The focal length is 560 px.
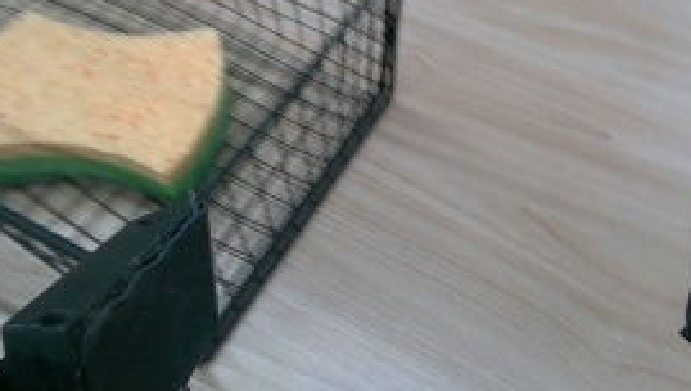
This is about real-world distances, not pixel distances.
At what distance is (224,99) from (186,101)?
0.02m

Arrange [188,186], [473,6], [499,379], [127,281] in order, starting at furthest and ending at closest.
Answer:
[473,6], [188,186], [499,379], [127,281]

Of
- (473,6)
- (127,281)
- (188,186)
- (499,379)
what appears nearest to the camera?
(127,281)

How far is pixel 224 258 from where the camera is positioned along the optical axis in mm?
221

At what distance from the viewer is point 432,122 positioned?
0.26 m

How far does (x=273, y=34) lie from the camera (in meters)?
0.29

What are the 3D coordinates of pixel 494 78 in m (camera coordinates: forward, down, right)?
(0.270, -0.058, 0.074)

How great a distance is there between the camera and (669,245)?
219 mm

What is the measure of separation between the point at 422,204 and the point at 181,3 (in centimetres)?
17.0

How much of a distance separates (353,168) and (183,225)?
16.0 centimetres

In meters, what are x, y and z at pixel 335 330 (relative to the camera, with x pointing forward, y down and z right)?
(0.205, 0.049, -0.003)

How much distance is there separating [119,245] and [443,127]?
0.19 m

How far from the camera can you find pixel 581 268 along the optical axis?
214 mm

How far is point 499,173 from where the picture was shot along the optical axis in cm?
24.0

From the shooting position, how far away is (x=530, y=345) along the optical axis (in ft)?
0.65

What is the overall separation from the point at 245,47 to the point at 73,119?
92 millimetres

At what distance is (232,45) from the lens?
28.3 centimetres

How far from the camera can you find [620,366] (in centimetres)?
19.3

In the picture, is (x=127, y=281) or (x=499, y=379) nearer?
(x=127, y=281)

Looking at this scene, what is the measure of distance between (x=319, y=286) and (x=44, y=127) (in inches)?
4.66

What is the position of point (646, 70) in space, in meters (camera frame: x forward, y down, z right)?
(0.272, -0.064, 0.155)

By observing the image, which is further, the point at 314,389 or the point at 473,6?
the point at 473,6
